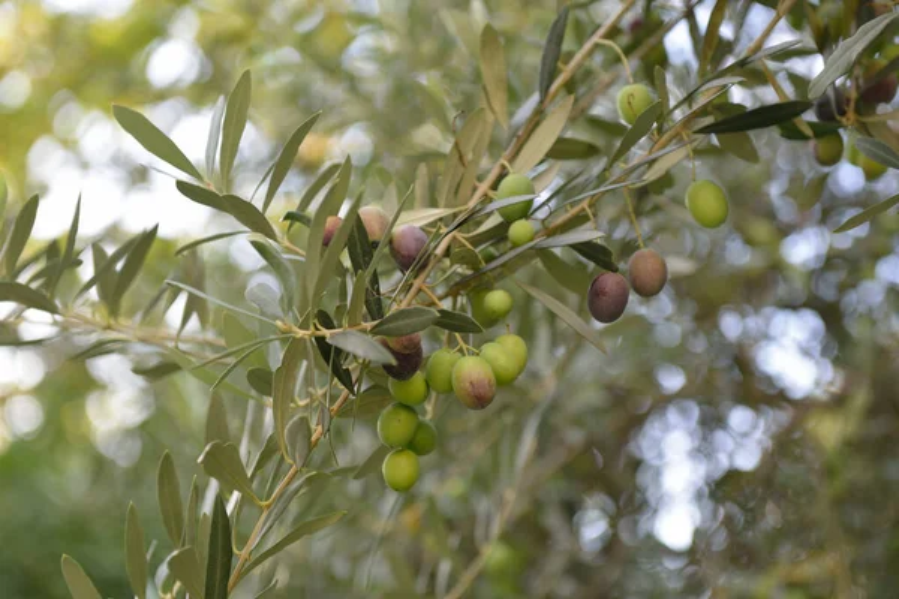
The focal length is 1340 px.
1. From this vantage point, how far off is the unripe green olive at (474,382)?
about 48.6 cm
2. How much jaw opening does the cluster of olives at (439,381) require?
about 4.3 cm
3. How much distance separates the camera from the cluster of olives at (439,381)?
about 50.4 cm
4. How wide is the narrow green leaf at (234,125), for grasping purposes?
about 0.8 cm
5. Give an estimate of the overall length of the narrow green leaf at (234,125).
about 4.5 cm
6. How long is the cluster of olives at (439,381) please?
about 7.0 cm
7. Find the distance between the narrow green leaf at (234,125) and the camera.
about 50.7 cm
